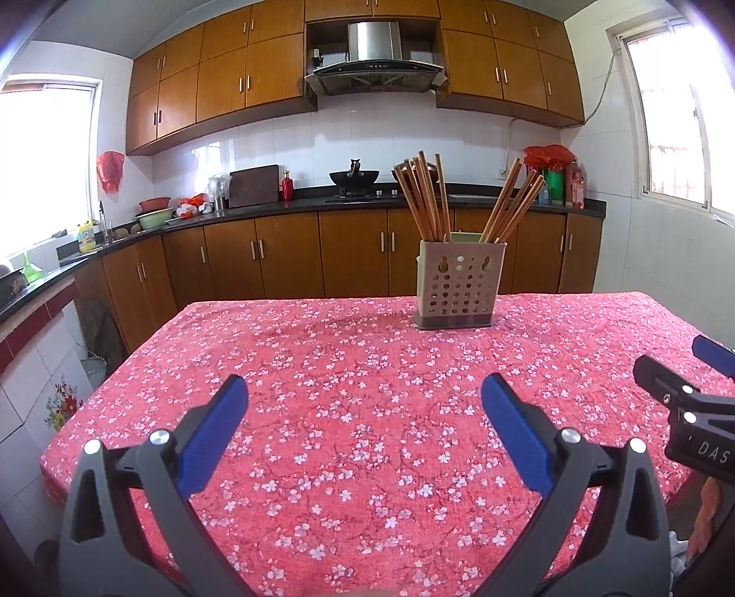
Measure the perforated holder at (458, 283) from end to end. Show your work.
Physical size ≈ 15.4 cm
Edge pixels: (459, 327), (462, 232)
Size in the image = √((462 - 459)² + (327 - 232)²) = 95 px
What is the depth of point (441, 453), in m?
0.22
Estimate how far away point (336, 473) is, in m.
0.21
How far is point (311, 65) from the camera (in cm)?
142.9
